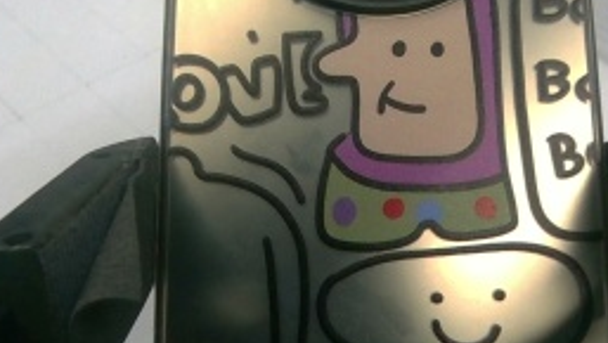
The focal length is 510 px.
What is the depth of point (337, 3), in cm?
8.8
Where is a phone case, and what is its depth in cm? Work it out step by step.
Location: (389, 334)
Endpoints: (164, 201), (599, 201)
Size in the image = 599 - 164 = 435 px
Actual size ≈ 7.2 cm
Depth = focal length · actual size / size in the image = 510 · 7.2 / 435 = 8.4 cm
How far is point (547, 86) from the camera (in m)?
0.09
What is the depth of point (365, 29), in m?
0.09
